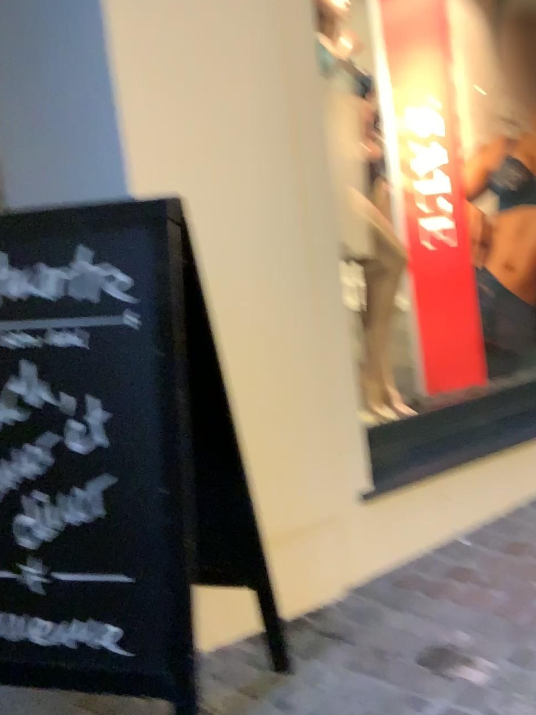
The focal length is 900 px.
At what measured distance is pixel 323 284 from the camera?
2.65 meters

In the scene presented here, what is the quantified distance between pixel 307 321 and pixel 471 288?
1.68 m

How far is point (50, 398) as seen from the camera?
1880mm

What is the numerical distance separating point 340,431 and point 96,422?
3.50 feet

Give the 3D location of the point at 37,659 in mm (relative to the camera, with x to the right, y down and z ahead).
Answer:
(-472, 618, 1912)

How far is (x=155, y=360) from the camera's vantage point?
1.79 metres

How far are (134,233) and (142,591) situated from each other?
71 cm

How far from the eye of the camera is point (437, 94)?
3.93m

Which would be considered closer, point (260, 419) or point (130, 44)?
point (130, 44)

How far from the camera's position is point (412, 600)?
8.56 feet

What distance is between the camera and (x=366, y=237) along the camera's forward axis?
3.41 m

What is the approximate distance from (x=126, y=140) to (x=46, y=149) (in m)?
0.54

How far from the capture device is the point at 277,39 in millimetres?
2523

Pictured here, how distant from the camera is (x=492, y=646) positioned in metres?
2.31

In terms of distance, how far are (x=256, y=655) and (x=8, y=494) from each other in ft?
2.81

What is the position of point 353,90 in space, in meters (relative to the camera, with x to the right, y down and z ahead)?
(0.34, -1.06, 3.53)

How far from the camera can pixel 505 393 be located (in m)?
3.38

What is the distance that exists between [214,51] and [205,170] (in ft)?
1.05

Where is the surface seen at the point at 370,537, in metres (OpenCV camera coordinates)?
(0.32, 0.56, 2.82)
